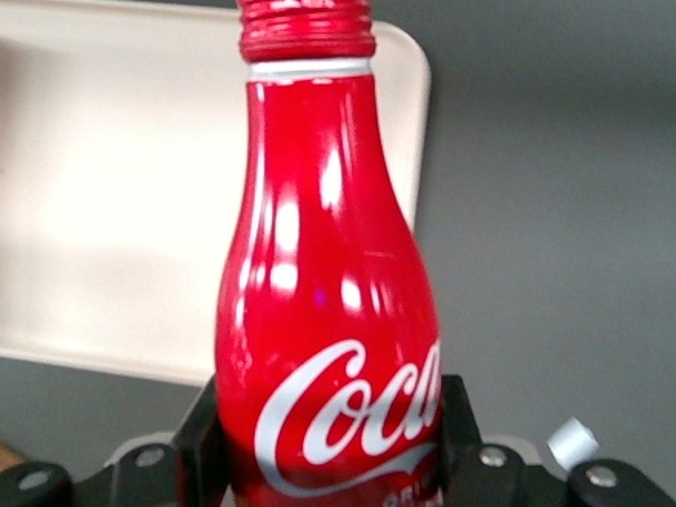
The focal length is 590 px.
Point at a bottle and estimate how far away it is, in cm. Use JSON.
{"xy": [326, 323], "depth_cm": 10.9}
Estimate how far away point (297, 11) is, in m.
0.107
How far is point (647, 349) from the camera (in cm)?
40.6
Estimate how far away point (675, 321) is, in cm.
40.3
